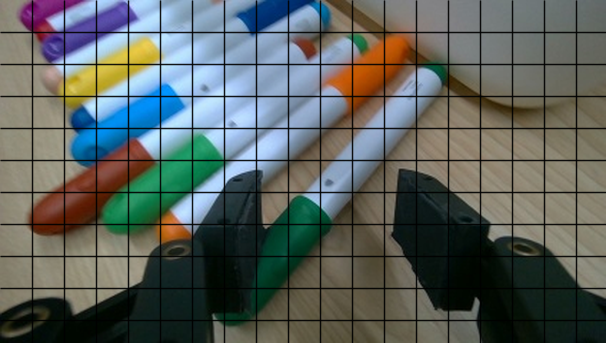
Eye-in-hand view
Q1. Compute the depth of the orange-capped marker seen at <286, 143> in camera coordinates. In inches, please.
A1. 4.8

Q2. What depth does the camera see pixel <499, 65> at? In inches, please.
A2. 4.7

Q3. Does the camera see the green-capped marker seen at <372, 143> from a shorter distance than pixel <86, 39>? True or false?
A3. true

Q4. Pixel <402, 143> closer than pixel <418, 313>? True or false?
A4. false

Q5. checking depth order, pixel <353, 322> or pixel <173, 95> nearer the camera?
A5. pixel <353, 322>

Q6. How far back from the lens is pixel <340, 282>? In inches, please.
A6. 4.3

